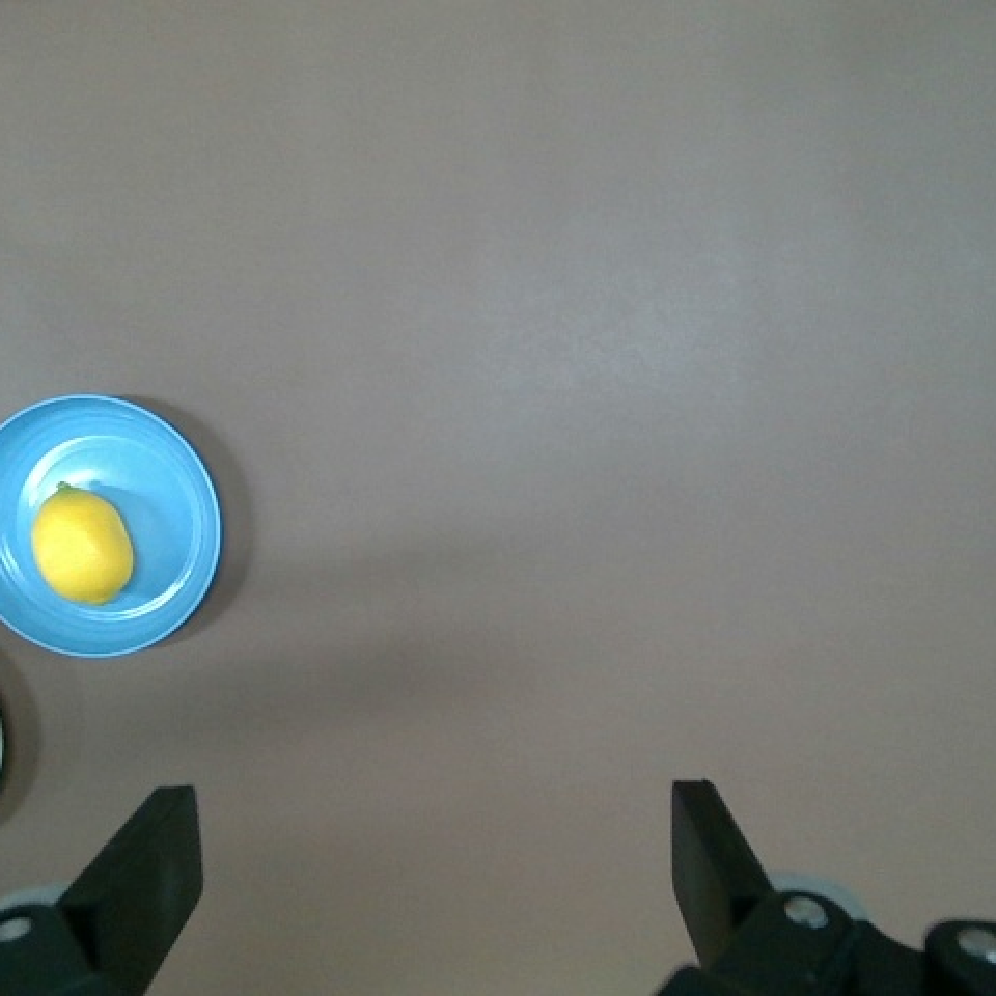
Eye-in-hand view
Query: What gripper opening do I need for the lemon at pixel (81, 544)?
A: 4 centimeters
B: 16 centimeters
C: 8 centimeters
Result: C: 8 centimeters
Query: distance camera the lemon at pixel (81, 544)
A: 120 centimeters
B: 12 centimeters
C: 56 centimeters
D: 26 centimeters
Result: C: 56 centimeters
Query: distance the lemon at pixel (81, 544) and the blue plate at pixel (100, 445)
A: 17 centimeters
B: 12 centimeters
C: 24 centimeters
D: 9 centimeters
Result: D: 9 centimeters
